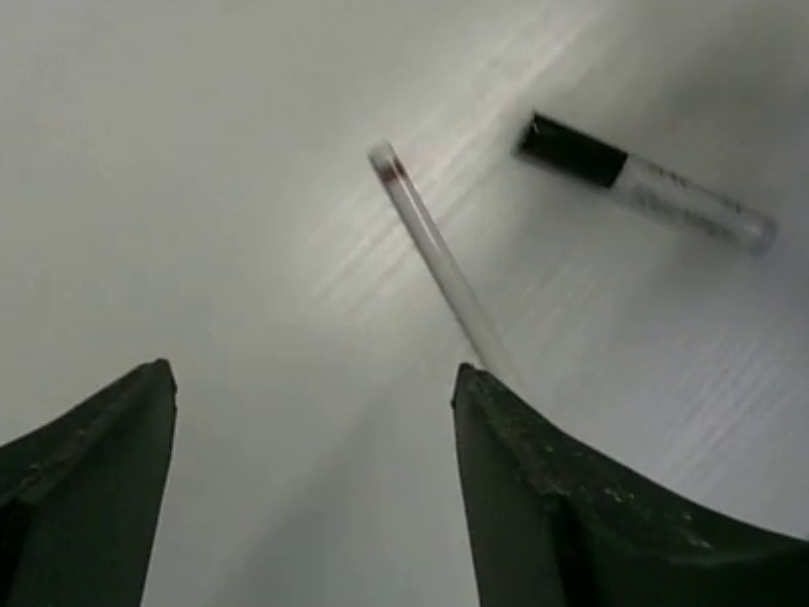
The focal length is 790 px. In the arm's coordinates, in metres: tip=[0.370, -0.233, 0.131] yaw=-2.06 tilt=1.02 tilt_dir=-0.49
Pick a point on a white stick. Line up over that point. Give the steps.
White stick: pixel (465, 305)
Spot straight below the gripper: (323, 388)
Error right in the image ≈ 0.048 m
Error up in the image ≈ 0.028 m
Image right, in the arm's axes = (cos(yaw), sin(yaw)) = (cos(-2.06), sin(-2.06)) = (-0.470, -0.883)
Image up, in the arm's axes = (-sin(yaw), cos(yaw)) = (0.883, -0.470)
Move = error right × image right + error up × image up = 0.048 × (-0.470, -0.883) + 0.028 × (0.883, -0.470) = (0.002, -0.056) m
Target = tip + move = (0.370, -0.233) + (0.002, -0.056) = (0.372, -0.289) m
Length of the move = √(0.002² + (-0.056)²) = 0.056 m
Already lined up (within 0.02 m)? 0.056 ≥ 0.02, so no
